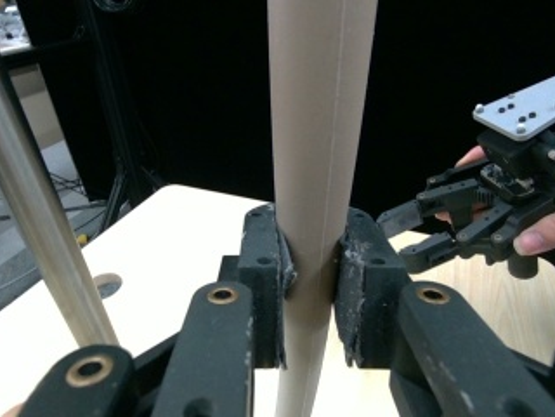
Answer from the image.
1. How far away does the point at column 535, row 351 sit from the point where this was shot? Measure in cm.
Around 37.4 centimeters.
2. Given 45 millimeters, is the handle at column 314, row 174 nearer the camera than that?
No.
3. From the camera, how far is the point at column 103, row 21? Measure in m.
It's roughly 1.173 meters from the lens.
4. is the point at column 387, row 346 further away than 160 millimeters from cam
No.
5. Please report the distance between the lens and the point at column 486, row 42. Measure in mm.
The point at column 486, row 42 sits about 867 millimeters away.
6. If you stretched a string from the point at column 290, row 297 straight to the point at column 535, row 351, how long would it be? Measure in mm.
approx 393 millimeters
